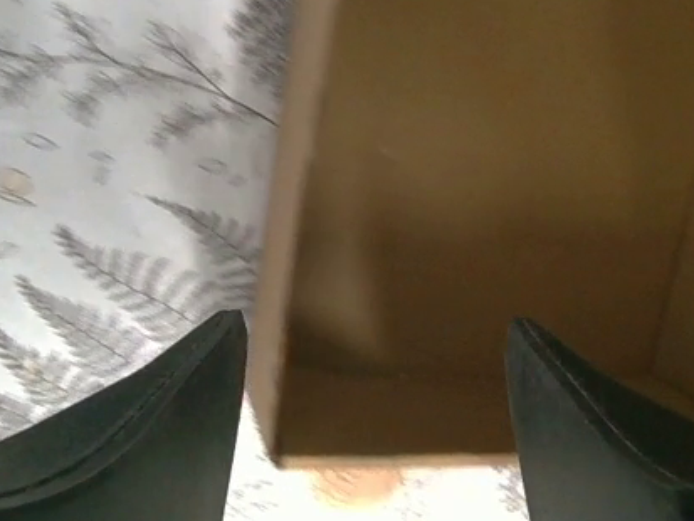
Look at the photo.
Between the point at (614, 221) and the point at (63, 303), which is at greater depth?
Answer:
the point at (614, 221)
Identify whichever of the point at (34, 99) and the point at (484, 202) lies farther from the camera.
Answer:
the point at (484, 202)
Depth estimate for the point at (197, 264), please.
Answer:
24.3 centimetres
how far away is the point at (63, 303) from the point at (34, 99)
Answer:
6.3 centimetres
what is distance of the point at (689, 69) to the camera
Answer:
27.6 centimetres
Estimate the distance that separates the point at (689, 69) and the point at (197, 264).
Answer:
20.4 centimetres
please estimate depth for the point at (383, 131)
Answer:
24.8 centimetres
